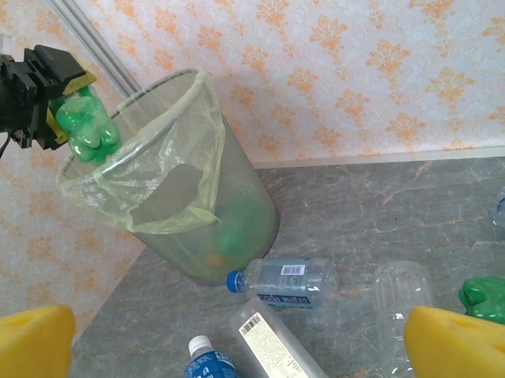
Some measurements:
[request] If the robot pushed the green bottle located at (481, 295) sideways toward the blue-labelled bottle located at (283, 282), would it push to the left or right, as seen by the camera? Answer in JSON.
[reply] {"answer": "left"}
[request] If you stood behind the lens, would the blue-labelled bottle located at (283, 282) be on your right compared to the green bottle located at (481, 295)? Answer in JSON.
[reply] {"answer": "no"}
